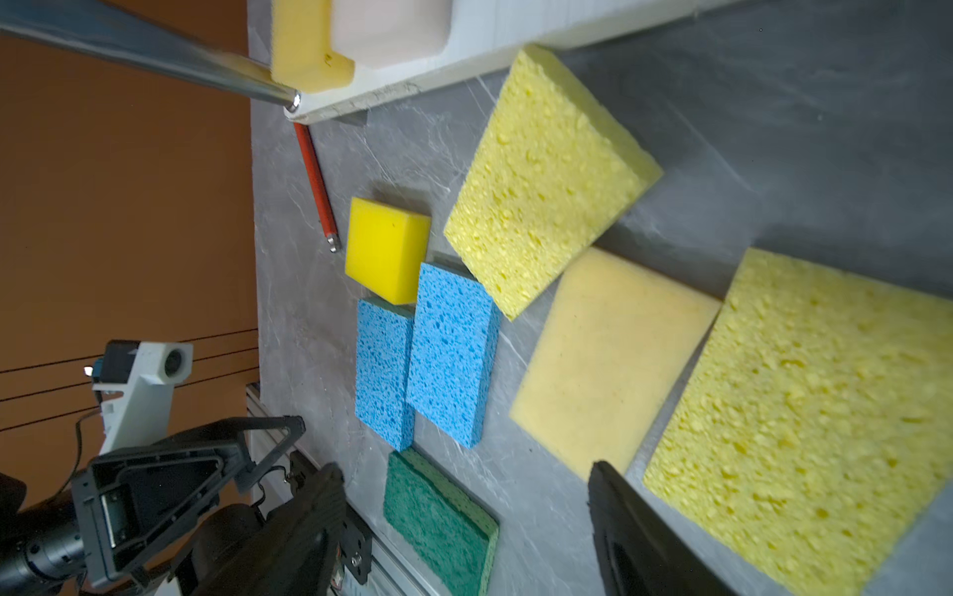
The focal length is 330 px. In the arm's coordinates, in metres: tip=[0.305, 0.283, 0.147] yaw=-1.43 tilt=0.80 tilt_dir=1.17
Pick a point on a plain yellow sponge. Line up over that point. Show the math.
Plain yellow sponge: pixel (627, 321)
Going straight down, the gripper lands at: (601, 374)
Offset right in the picture ≈ 0.012 m
Offset up in the picture ≈ 0.029 m
Picture right, in the arm's axes = (cos(yaw), sin(yaw)) = (cos(-1.43), sin(-1.43)) = (0.140, -0.990)
Picture up, in the arm's axes = (-sin(yaw), cos(yaw)) = (0.990, 0.140)
Move = offset right × picture right + offset up × picture up = 0.012 × (0.140, -0.990) + 0.029 × (0.990, 0.140) = (0.030, -0.008) m
Target = tip + move = (0.305, 0.283) + (0.030, -0.008) = (0.335, 0.275) m
Length of the move = √(0.030² + (-0.008)²) = 0.031 m
Lined up before the move (within 0.02 m)? 0.031 ≥ 0.02, so no
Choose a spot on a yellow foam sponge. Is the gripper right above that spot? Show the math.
Yellow foam sponge: pixel (802, 458)
Going straight down, the gripper lands at: (601, 374)
Offset right in the picture ≈ 0.077 m
Offset up in the picture ≈ -0.017 m
Picture right, in the arm's axes = (cos(yaw), sin(yaw)) = (cos(-1.43), sin(-1.43)) = (0.140, -0.990)
Picture up, in the arm's axes = (-sin(yaw), cos(yaw)) = (0.990, 0.140)
Move = offset right × picture right + offset up × picture up = 0.077 × (0.140, -0.990) + (-0.017) × (0.990, 0.140) = (-0.006, -0.079) m
Target = tip + move = (0.305, 0.283) + (-0.006, -0.079) = (0.299, 0.204) m
Length of the move = √((-0.006)² + (-0.079)²) = 0.079 m
Lined up (within 0.02 m)? 0.079 ≥ 0.02, so no
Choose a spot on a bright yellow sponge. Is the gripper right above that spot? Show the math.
Bright yellow sponge: pixel (388, 232)
Going straight down, the gripper lands at: (601, 374)
Offset right in the picture ≈ -0.171 m
Offset up in the picture ≈ 0.078 m
Picture right, in the arm's axes = (cos(yaw), sin(yaw)) = (cos(-1.43), sin(-1.43)) = (0.140, -0.990)
Picture up, in the arm's axes = (-sin(yaw), cos(yaw)) = (0.990, 0.140)
Move = offset right × picture right + offset up × picture up = -0.171 × (0.140, -0.990) + 0.078 × (0.990, 0.140) = (0.053, 0.180) m
Target = tip + move = (0.305, 0.283) + (0.053, 0.180) = (0.358, 0.463) m
Length of the move = √(0.053² + 0.180²) = 0.188 m
Lined up (within 0.02 m)? 0.188 ≥ 0.02, so no
